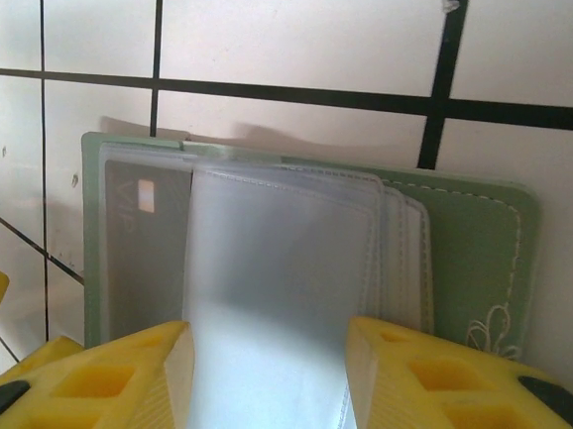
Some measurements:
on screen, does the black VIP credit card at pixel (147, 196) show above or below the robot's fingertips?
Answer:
Above.
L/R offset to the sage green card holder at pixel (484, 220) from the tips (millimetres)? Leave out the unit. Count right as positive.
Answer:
42
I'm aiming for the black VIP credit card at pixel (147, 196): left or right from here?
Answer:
left
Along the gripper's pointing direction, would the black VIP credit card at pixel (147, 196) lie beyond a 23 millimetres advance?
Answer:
Yes.
